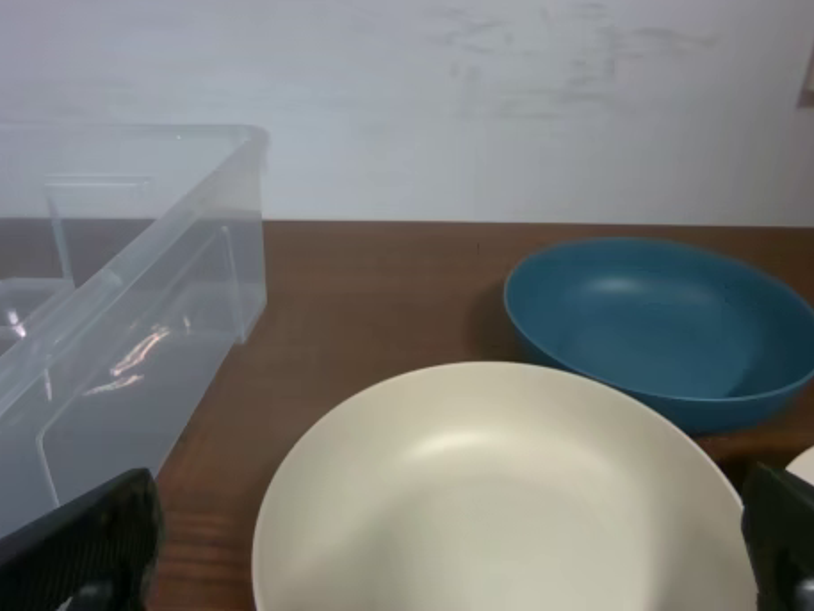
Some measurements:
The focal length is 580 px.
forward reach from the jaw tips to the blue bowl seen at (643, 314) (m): 0.336
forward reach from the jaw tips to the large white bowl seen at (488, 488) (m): 0.160
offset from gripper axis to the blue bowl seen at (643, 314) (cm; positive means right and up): 16.0, -13.7
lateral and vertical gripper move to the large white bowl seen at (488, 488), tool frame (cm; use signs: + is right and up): 2.5, -15.0
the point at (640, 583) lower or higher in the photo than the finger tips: lower
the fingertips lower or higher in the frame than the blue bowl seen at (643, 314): lower
